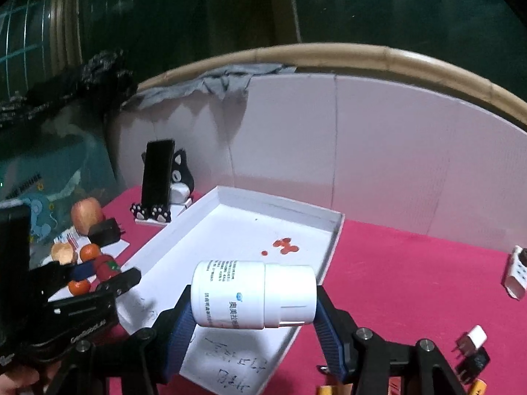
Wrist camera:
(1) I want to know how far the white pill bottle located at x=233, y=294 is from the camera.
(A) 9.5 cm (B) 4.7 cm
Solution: A
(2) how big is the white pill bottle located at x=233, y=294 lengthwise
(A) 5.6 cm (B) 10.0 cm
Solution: A
